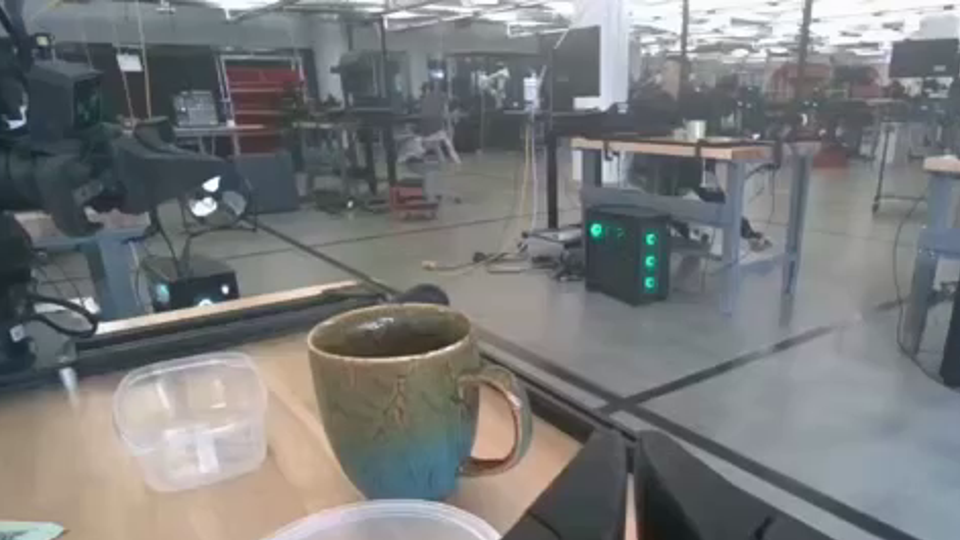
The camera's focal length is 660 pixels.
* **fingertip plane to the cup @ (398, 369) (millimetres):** 241
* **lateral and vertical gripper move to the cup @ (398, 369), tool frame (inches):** left 4.0, down 2.9
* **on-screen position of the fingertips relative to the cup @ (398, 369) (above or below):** below
